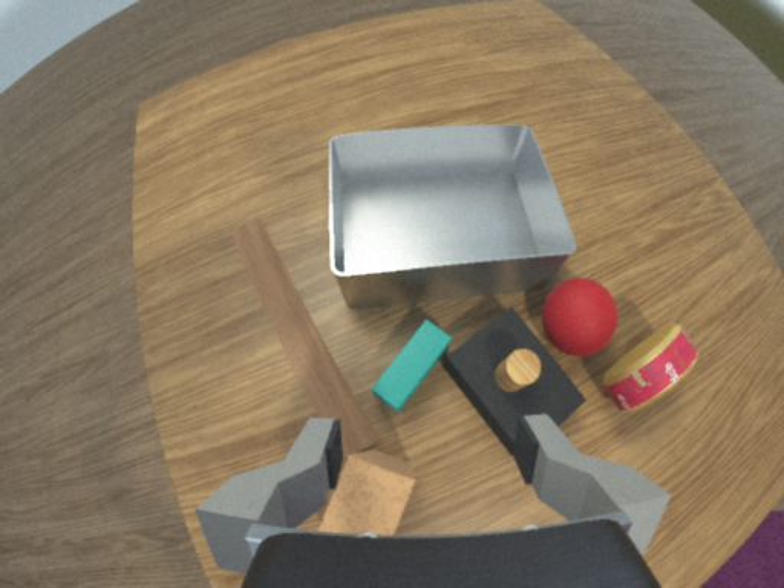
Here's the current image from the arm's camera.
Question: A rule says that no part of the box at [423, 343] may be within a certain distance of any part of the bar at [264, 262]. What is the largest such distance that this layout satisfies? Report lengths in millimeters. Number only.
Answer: 15

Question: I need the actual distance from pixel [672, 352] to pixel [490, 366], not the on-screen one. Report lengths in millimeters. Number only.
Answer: 144

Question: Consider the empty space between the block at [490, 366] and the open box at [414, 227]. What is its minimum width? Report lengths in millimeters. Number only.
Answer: 25

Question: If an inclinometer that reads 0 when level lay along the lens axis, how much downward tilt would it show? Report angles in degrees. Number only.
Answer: 68

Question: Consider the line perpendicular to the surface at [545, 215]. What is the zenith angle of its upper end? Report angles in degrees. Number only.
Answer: 90

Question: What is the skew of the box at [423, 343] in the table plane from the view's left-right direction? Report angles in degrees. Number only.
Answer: 52

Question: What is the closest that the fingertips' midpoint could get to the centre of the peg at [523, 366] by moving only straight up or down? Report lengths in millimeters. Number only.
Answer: 86

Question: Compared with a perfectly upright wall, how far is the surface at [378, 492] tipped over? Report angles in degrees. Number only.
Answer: 90

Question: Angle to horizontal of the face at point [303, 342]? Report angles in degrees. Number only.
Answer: 0

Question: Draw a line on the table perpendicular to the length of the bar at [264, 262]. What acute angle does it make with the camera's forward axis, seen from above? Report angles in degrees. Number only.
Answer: 59

